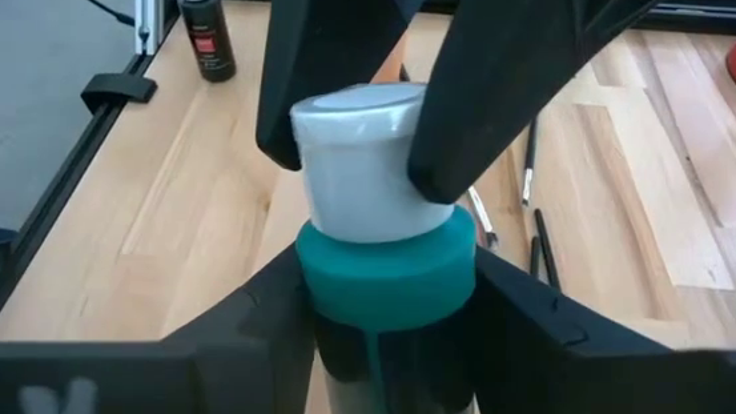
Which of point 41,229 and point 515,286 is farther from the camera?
point 41,229

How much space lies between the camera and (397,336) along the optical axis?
7.7 cm

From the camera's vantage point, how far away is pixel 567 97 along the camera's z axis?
15.51 inches

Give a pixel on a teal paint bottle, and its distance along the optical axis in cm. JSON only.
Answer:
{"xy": [387, 269], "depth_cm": 7.3}

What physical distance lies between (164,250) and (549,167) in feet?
0.967

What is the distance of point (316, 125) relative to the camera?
2.74 inches

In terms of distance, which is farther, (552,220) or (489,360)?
(552,220)

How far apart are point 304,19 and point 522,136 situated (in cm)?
31.5

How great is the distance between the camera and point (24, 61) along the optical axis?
158.4 centimetres

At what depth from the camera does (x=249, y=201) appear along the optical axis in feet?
1.031

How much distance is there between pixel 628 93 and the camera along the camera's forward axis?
40.1cm

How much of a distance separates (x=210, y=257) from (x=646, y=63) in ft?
1.451

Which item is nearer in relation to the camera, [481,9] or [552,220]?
[481,9]

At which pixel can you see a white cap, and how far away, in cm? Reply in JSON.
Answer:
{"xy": [357, 163], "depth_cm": 7.0}

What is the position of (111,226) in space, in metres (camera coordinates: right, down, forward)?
(-0.182, 0.014, 0.297)

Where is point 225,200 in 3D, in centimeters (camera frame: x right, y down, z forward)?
(-10.5, -0.5, 31.4)

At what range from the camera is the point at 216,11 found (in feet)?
1.115

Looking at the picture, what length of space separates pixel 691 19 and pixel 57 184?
2.017ft

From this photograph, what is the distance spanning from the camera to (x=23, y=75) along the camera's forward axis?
60.64 inches
